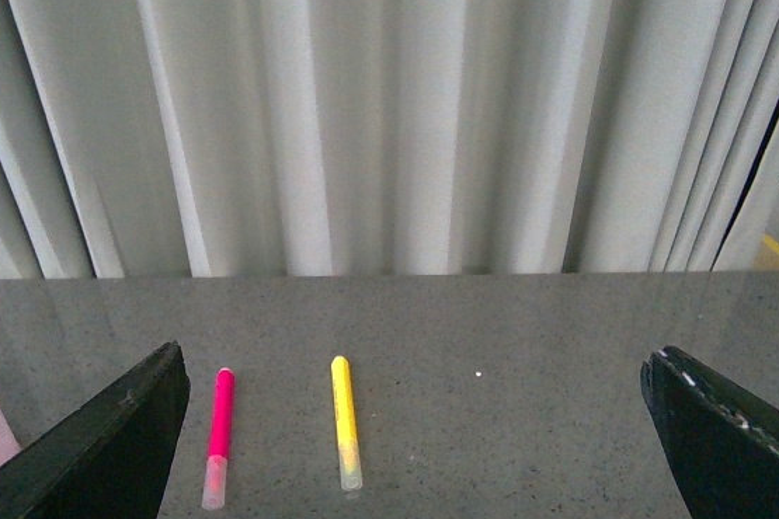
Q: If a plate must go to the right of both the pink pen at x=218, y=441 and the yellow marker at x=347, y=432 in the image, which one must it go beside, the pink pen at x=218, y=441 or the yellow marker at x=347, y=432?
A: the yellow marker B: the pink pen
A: A: the yellow marker
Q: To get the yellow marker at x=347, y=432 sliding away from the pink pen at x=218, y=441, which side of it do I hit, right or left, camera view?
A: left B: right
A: A: left
